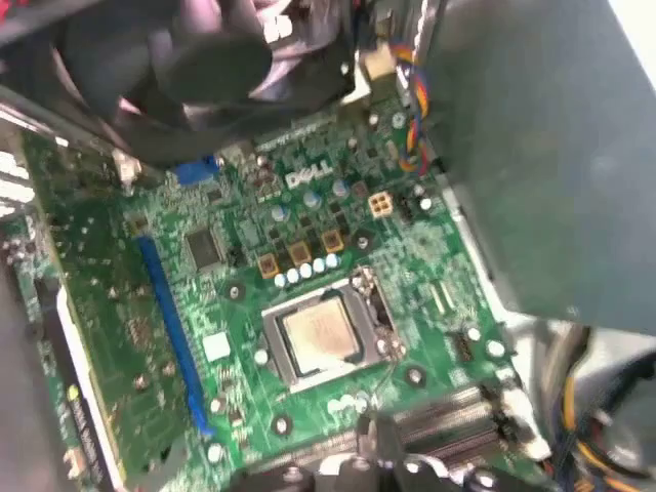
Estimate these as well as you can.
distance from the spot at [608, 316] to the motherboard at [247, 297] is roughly 6.4 in
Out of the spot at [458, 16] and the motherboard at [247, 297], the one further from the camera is the motherboard at [247, 297].
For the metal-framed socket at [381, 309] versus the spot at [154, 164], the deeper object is the metal-framed socket at [381, 309].
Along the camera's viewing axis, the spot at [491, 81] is 5.6 in out.
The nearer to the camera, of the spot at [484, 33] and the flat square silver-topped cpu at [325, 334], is the spot at [484, 33].
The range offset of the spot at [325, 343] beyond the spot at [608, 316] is 3.3 in.
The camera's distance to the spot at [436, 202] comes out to 8.6 in.
